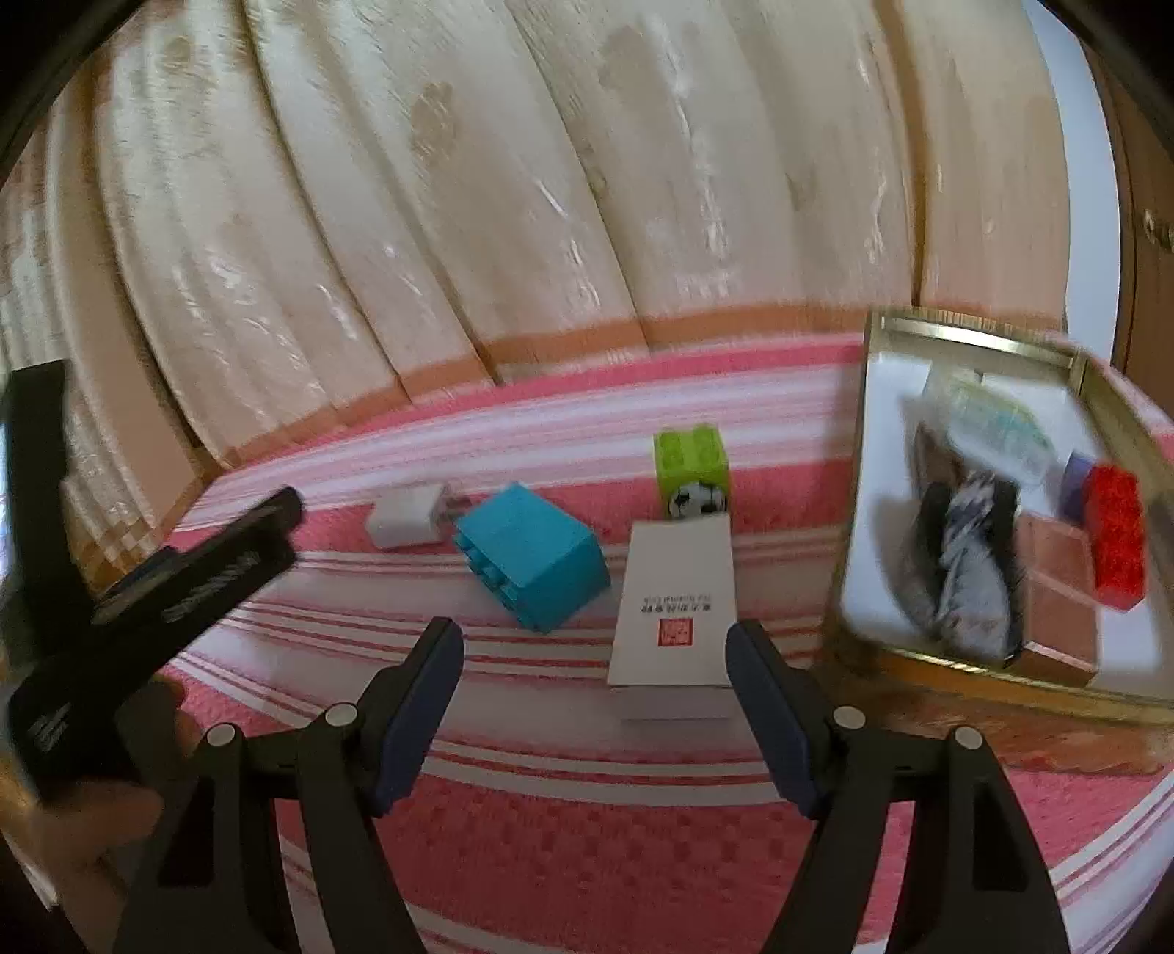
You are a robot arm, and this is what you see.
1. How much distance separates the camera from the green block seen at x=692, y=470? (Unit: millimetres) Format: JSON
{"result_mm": 186}
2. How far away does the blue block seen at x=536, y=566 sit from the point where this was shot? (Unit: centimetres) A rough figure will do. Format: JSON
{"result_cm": 17}
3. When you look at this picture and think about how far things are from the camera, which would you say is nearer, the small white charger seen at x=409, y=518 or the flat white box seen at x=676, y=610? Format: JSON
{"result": "flat white box"}
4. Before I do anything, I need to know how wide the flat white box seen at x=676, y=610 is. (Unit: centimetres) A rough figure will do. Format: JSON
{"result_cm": 4}
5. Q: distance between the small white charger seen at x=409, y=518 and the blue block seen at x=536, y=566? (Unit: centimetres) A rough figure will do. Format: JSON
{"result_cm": 11}
